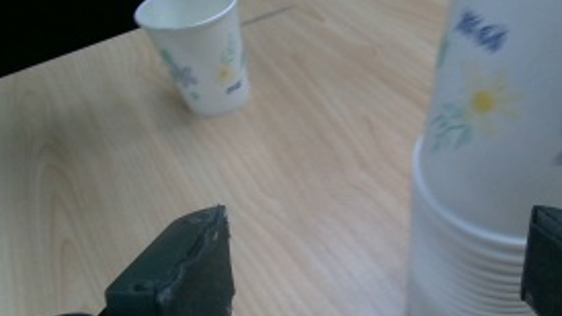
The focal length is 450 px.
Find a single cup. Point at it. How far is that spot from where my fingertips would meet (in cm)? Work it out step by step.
Where the fingertips would meet: pixel (376, 237), depth: about 11.2 cm
Single cup: pixel (191, 46), depth: about 30.8 cm
Forward = object depth - fingertip depth = 30.8 - 11.2 = 19.6 cm
Right of the fingertips: about -11.2 cm
Down from the fingertips: about -12.1 cm
Straight-line distance = sqrt(forward^2 + right^2 + down^2) = sqrt(19.6^2 + (-11.2)^2 + (-12.1)^2) = 25.6 cm
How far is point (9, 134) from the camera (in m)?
0.38
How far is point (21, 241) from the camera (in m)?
0.30
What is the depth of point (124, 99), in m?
0.39
